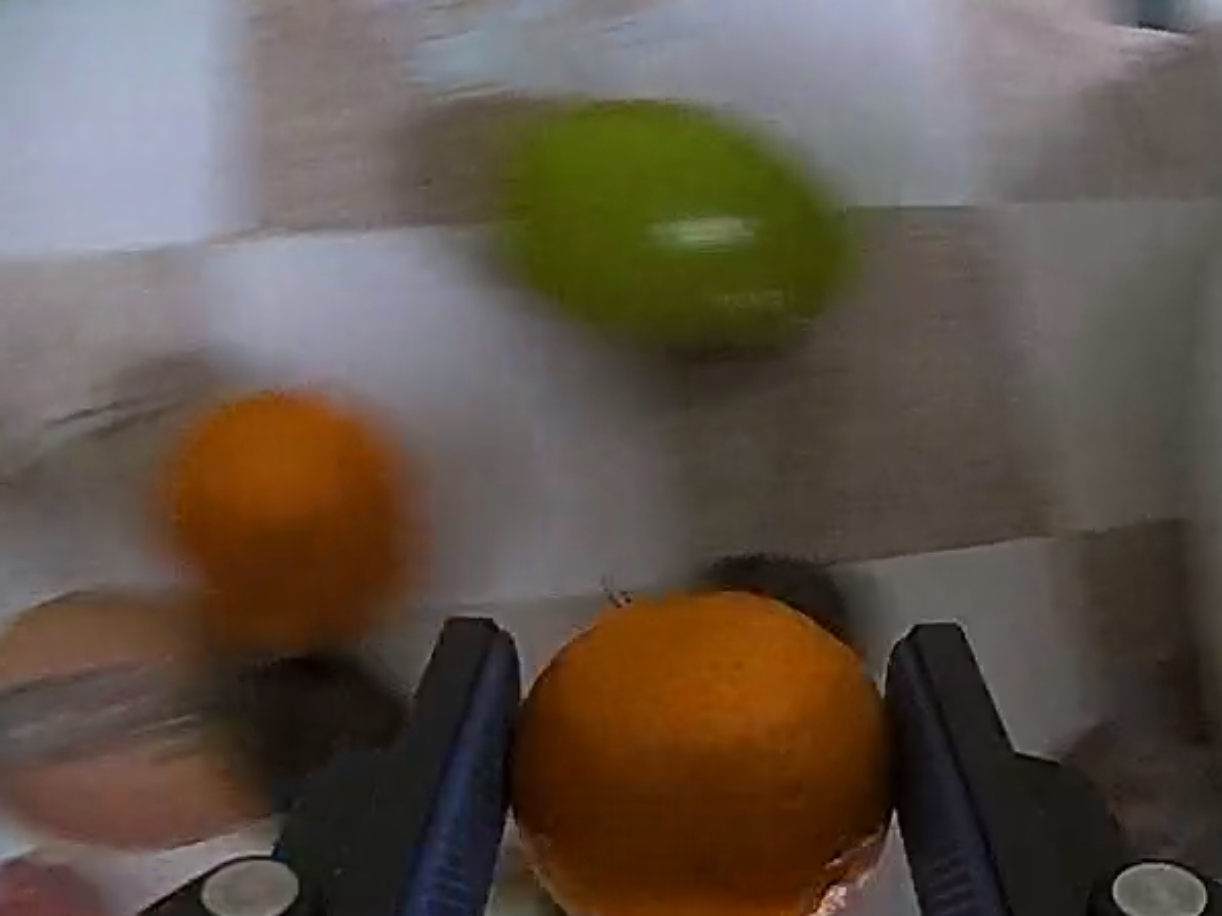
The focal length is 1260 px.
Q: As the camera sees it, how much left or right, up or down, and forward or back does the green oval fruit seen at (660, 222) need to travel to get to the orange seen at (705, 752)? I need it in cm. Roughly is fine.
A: 1 cm to the right, 5 cm down, 8 cm back
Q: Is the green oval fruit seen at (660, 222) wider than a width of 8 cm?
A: Nope
